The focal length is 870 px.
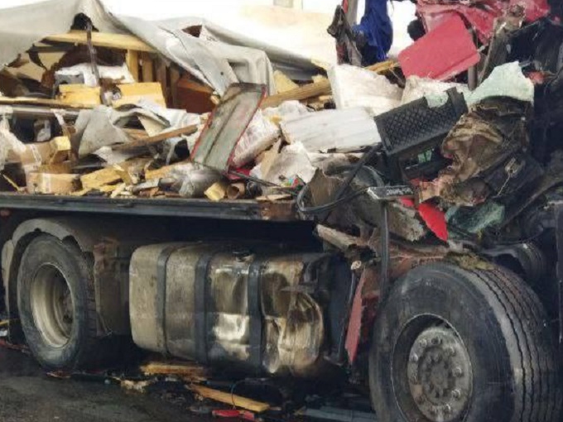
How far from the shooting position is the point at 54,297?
743cm

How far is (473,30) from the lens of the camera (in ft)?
20.3

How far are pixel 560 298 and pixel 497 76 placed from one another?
3.80 ft

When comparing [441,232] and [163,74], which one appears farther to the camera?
[163,74]

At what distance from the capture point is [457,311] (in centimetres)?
407

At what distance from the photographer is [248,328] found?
552cm

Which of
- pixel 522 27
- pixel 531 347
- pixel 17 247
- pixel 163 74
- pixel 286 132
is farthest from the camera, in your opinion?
pixel 163 74

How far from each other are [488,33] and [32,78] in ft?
19.4

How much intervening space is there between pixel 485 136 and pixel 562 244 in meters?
0.67

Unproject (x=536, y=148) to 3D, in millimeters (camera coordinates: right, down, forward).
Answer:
(1350, -331, 4515)

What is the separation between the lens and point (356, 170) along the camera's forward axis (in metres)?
4.75

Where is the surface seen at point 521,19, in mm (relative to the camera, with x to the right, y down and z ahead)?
(1377, -1103, 4907)

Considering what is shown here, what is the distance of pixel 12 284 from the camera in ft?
25.3

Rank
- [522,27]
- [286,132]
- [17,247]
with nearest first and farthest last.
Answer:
[522,27] < [286,132] < [17,247]

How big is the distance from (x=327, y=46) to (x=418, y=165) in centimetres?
958

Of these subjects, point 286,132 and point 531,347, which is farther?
point 286,132

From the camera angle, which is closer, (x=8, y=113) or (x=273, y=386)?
(x=273, y=386)

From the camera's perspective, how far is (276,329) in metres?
5.41

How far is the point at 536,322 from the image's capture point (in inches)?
157

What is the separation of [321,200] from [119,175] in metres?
2.41

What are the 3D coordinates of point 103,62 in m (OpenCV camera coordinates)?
(-2.05, -1.72, 10.28)

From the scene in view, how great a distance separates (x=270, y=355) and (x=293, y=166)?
1.18m

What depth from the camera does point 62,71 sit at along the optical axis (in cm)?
950
